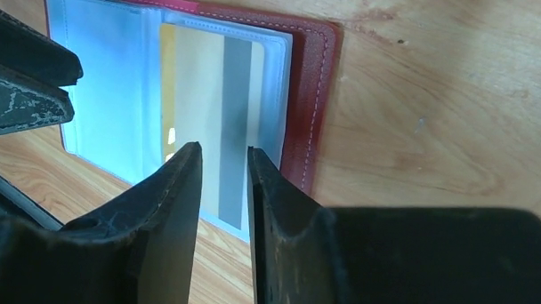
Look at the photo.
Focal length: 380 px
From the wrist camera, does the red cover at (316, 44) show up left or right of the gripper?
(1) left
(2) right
2
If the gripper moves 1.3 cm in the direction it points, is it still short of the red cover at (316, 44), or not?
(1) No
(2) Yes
2
